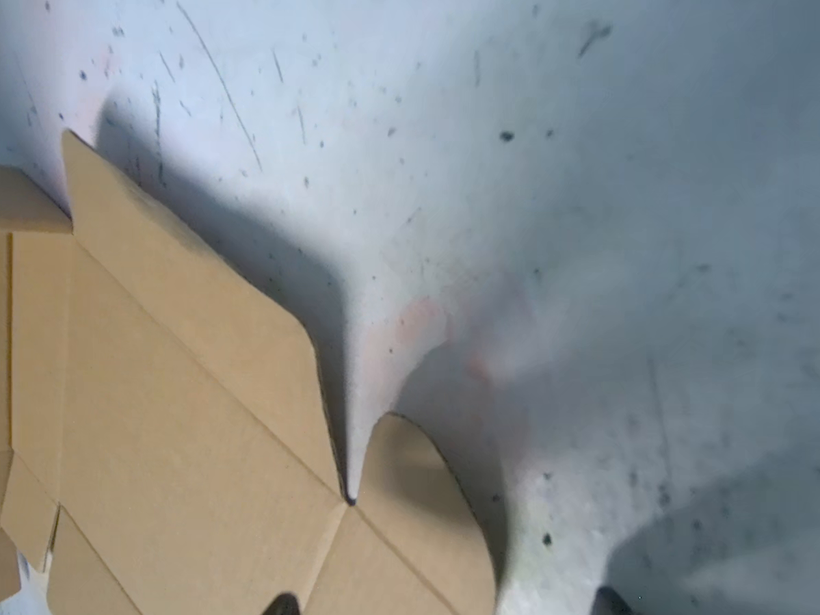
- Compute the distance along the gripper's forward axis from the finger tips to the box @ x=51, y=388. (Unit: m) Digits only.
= 0.119
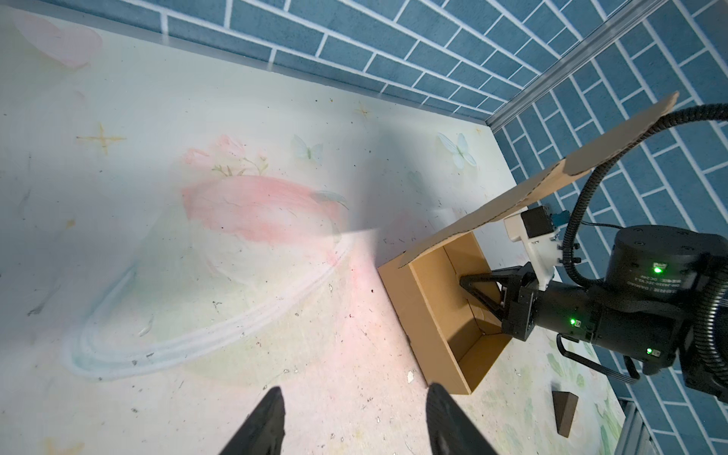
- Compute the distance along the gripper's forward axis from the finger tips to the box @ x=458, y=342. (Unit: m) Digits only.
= 0.197
